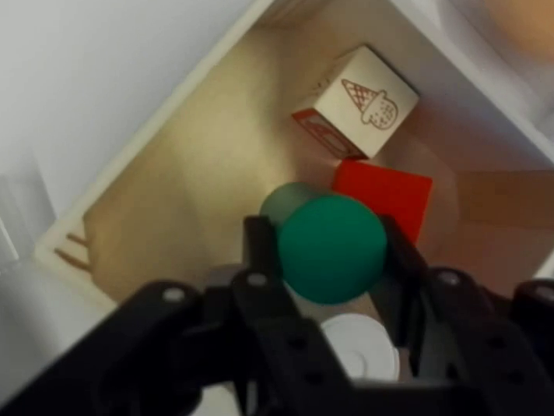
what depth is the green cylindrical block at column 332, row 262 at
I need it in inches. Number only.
6.2
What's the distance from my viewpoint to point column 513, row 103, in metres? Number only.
0.270
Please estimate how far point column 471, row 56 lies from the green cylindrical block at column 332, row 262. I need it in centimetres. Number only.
15.2
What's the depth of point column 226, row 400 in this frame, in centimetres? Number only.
23.7
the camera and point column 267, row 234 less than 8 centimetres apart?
No
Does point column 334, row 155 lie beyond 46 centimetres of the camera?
No
